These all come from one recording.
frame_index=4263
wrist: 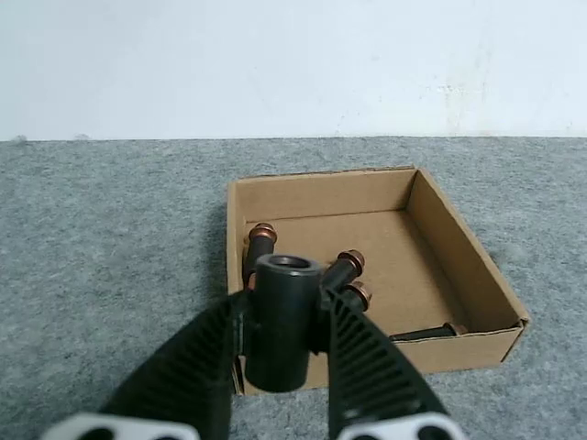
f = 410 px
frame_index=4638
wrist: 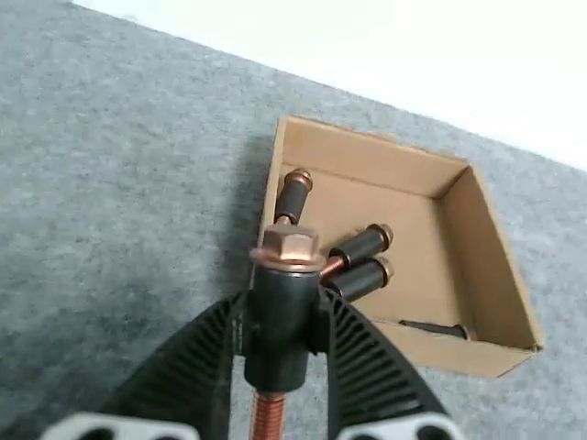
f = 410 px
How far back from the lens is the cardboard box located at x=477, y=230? approximately 28.4 cm
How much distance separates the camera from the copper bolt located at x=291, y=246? approximately 11.8 cm
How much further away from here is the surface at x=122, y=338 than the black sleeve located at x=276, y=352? approximately 7.3 cm
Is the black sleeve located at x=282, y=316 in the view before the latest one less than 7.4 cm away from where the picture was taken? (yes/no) no
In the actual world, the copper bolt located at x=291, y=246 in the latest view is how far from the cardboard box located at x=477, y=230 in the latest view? approximately 20.6 cm
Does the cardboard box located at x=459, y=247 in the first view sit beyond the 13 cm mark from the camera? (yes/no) yes
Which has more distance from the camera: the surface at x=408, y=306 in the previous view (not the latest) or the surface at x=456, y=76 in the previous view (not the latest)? the surface at x=456, y=76 in the previous view (not the latest)
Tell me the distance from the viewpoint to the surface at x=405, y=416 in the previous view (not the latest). approximately 7.7 cm
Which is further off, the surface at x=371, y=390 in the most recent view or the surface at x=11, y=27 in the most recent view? the surface at x=11, y=27 in the most recent view
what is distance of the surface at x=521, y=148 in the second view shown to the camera approximately 45.5 cm
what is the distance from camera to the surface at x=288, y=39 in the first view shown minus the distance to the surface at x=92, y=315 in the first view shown approximately 14.0 cm
